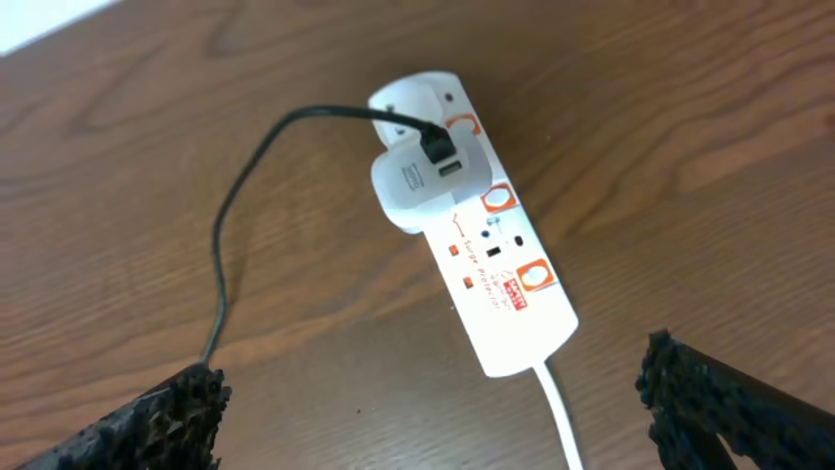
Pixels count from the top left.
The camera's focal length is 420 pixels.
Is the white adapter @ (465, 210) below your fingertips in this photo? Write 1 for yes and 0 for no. 0
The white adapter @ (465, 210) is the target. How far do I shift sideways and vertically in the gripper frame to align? right 3.2 centimetres, down 2.9 centimetres
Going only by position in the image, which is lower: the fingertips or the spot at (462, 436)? the spot at (462, 436)
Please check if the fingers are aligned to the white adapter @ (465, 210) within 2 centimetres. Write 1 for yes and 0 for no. 0
